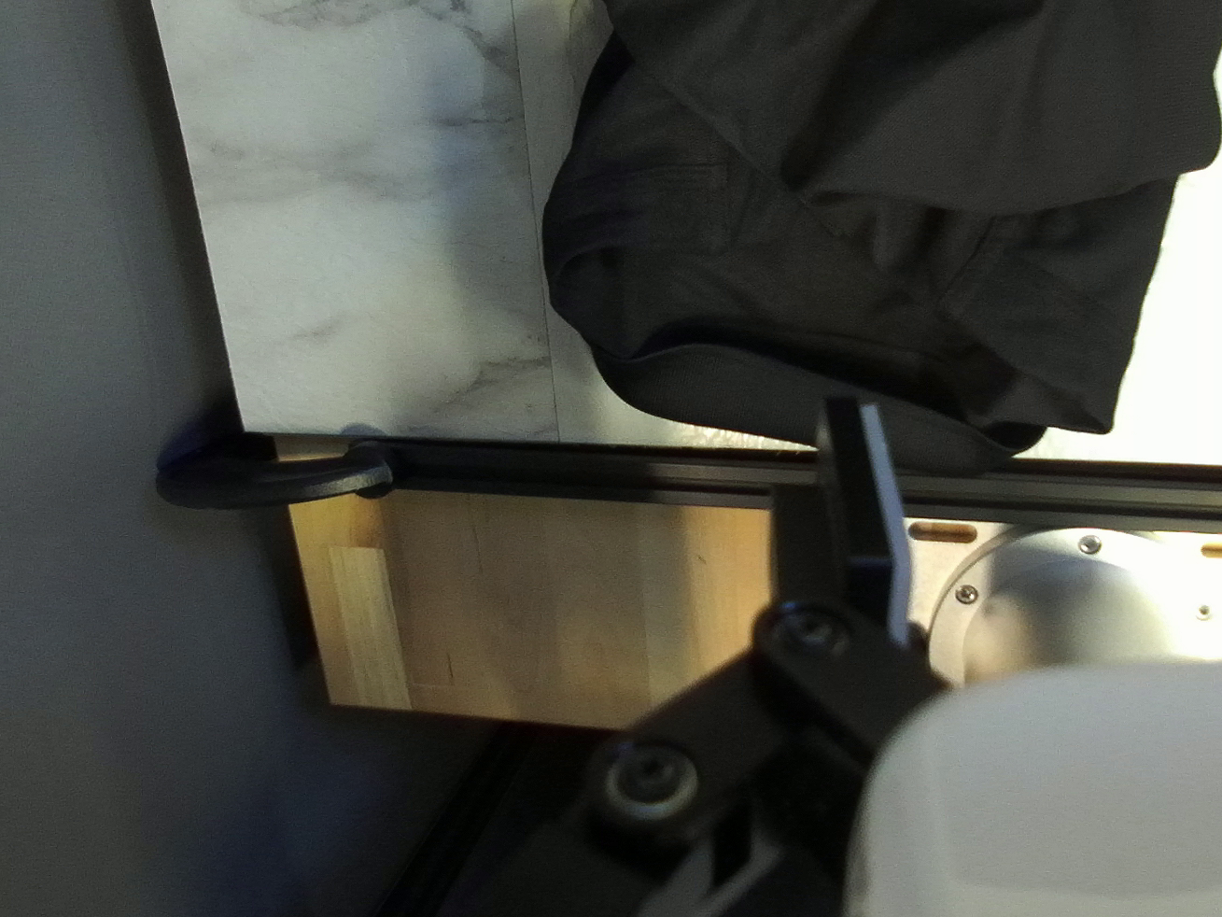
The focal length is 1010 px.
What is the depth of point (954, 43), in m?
0.32
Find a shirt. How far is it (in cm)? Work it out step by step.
Location: (954, 142)
Edge pixels: (553, 190), (1173, 190)
Span in the image = 1173 − 553 = 620 px
Physical span ≈ 21.4 cm
Depth = focal length × physical span / span in the image = 1010 × 21.4 / 620 = 34.9 cm
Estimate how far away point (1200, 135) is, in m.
0.34
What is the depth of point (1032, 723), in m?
0.07
